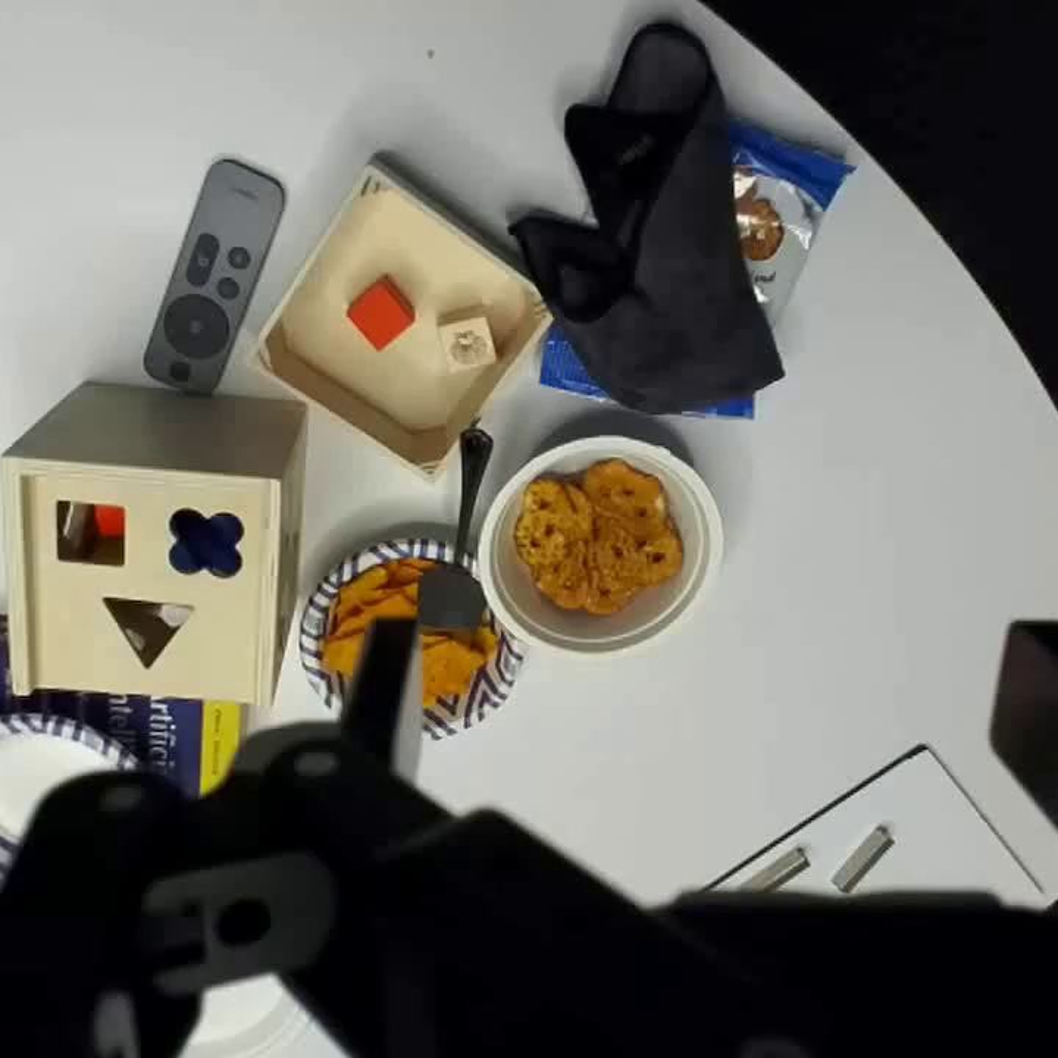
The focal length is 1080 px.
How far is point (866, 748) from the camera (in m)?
0.815
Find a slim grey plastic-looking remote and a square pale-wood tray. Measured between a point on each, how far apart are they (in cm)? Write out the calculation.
Slim grey plastic-looking remote: pixel (215, 276), depth ≈ 64.4 cm
Square pale-wood tray: pixel (406, 250), depth ≈ 64.9 cm
Difference across the image ≈ 11.5 cm
Depth difference = 64.9 − 64.4 = 0.5 cm
Distance = √(difference across the image² + depth difference²) = √(11.5² + 0.5²) = 11.5 cm
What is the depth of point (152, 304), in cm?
65.1
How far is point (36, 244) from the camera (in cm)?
63.3
